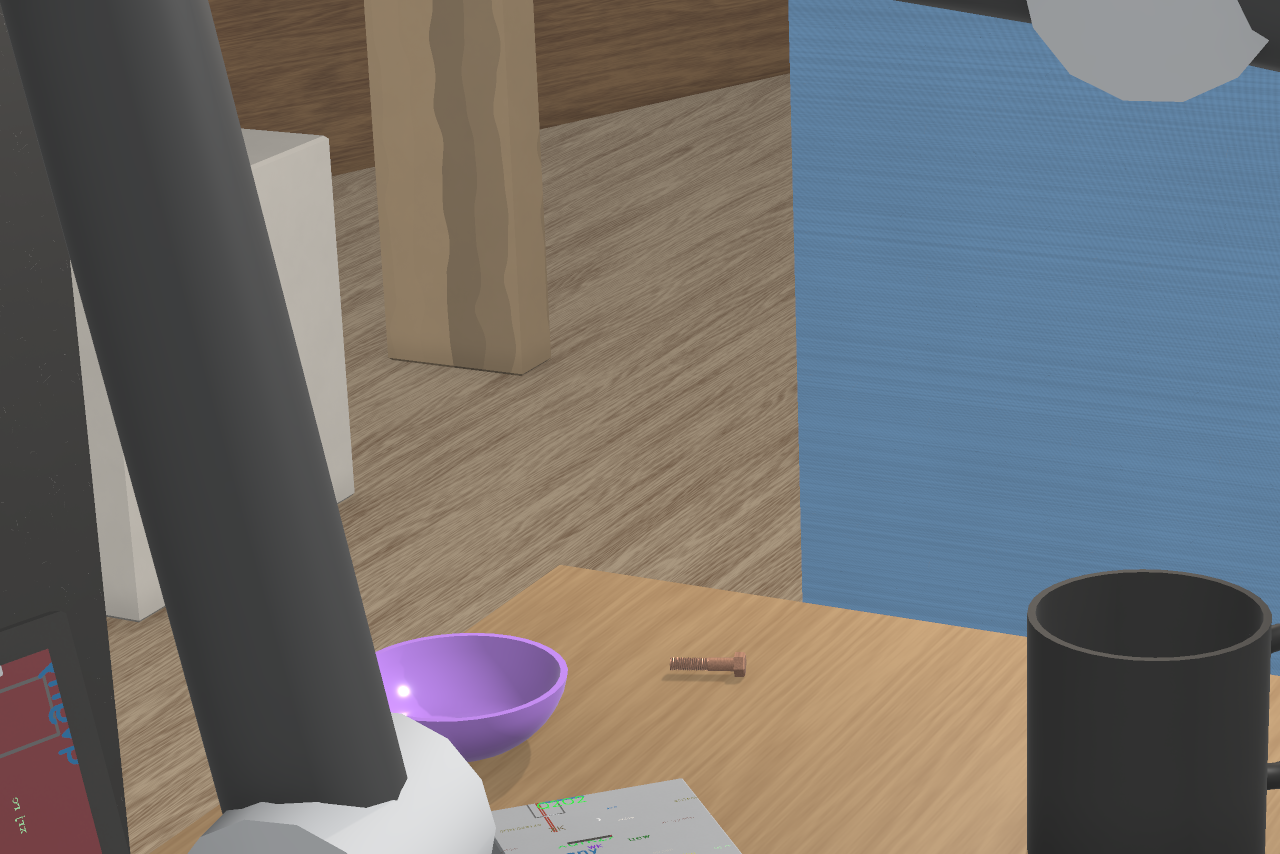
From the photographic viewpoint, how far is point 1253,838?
112.4 centimetres

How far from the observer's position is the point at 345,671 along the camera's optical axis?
0.93 meters

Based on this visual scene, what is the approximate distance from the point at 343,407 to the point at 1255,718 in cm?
241.5

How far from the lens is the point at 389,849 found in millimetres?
926

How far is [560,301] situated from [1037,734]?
3.11 meters

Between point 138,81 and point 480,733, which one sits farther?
point 480,733

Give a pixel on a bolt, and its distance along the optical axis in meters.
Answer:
(712, 664), 1.323 meters

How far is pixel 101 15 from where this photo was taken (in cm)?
86.3

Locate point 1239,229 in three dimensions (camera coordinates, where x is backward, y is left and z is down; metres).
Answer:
(-1.563, -0.304, -0.100)

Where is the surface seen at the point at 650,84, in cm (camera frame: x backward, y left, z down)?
(-532.4, -1.8, -59.2)

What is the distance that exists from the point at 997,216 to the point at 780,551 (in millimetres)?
1676

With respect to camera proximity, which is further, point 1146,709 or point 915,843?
point 915,843

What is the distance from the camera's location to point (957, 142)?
5.318 ft

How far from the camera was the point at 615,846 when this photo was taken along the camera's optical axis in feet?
3.65

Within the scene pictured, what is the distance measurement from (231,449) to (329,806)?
114 millimetres

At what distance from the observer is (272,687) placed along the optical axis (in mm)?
916

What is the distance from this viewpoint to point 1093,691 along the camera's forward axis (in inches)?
43.12

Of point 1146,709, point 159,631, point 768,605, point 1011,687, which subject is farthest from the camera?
point 159,631
